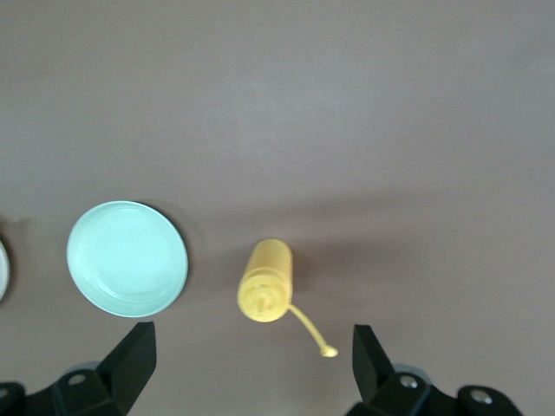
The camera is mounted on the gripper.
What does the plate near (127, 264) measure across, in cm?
20.0 cm
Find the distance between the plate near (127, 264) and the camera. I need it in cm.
56.8 cm
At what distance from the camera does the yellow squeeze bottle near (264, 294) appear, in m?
0.389 m
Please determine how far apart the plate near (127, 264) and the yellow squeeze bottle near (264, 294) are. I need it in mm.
300 mm
